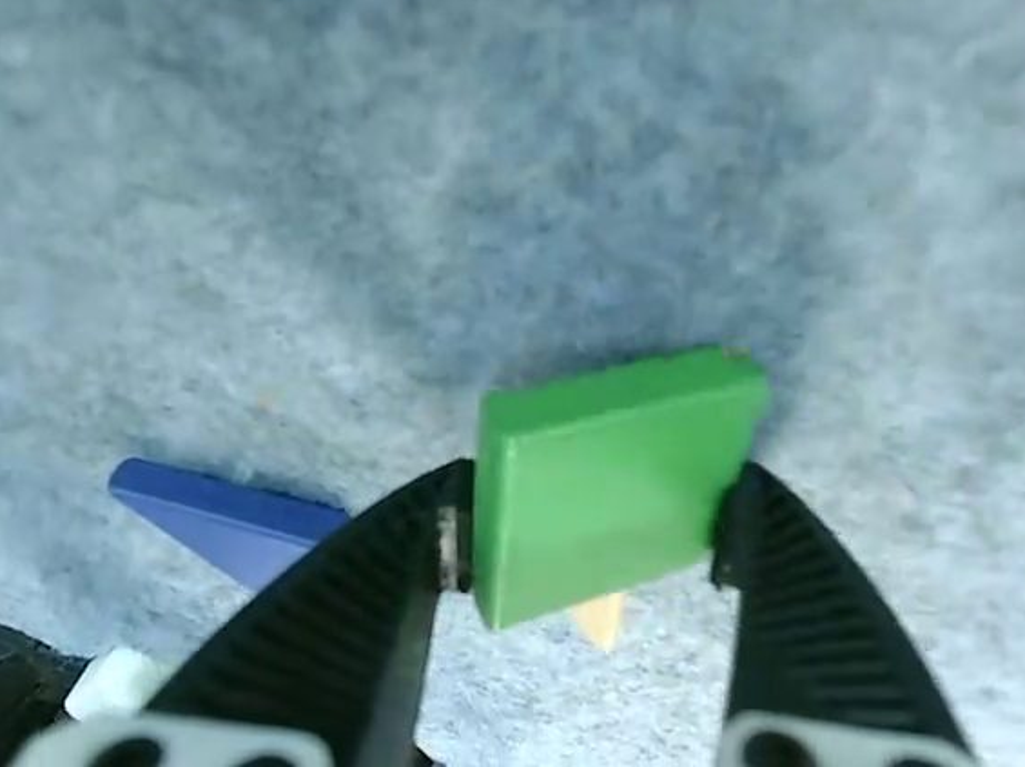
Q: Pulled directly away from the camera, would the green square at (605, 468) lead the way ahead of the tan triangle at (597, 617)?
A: no
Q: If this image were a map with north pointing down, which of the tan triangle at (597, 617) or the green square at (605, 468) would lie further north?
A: the tan triangle
